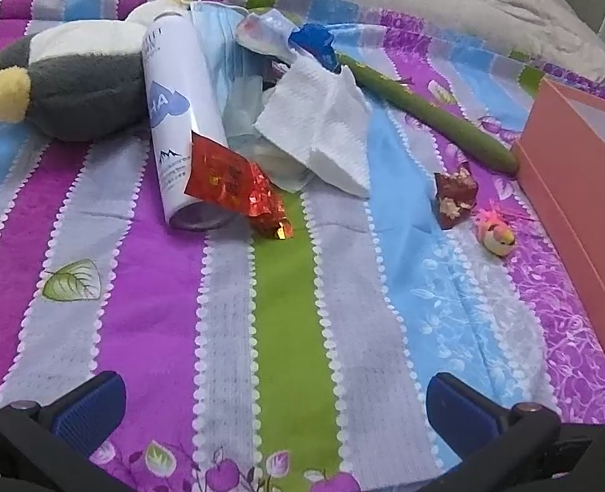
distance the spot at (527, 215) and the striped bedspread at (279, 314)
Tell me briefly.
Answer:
Somewhere around 31.3 centimetres.
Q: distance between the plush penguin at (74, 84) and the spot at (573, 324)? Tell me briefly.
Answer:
Roughly 47.4 centimetres.
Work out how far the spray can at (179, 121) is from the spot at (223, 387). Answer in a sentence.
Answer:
That's roughly 21.2 centimetres.
